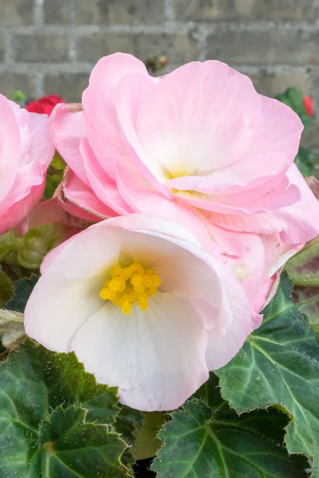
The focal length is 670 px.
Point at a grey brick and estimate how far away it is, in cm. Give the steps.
Location: (138, 46)
Endpoints: (77, 45), (196, 47)
Apparent span = √((196 − 77)² + (47 − 45)²) = 119 px
Real span ≈ 18.7 cm
Depth = focal length × real span ÷ apparent span = 670 × 18.7 ÷ 119 = 105.3 cm
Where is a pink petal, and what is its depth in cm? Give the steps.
Location: (106, 108)
Endpoints: (104, 170), (114, 54)
Apparent span = √((114 − 104)² + (170 − 54)²) = 116 px
Real span ≈ 4.2 cm
Depth = focal length × real span ÷ apparent span = 670 × 4.2 ÷ 116 = 24.3 cm
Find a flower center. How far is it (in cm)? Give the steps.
Location: (131, 286)
Endpoints: (99, 295), (159, 278)
Apparent span = √((159 − 99)² + (295 − 278)²) = 62 px
Real span ≈ 2.4 cm
Depth = focal length × real span ÷ apparent span = 670 × 2.4 ÷ 62 = 25.9 cm
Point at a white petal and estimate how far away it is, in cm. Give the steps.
Location: (146, 351)
Endpoints: (73, 340), (204, 361)
Apparent span = √((204 − 73)² + (361 − 340)²) = 133 px
Real span ≈ 5.0 cm
Depth = focal length × real span ÷ apparent span = 670 × 5.0 ÷ 133 = 25.2 cm
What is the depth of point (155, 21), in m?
1.030
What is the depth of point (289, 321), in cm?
31.3
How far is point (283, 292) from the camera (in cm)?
31.0
